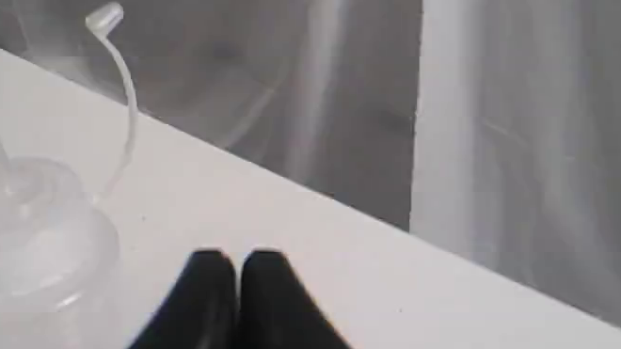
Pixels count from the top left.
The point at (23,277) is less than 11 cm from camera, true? Nope.
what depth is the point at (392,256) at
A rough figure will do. Approx. 51 cm.
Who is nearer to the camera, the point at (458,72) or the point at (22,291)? The point at (22,291).
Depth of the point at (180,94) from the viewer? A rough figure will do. Approx. 135 cm.
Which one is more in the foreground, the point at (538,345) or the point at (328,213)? The point at (538,345).
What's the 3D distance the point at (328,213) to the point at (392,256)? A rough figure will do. Approx. 6 cm.
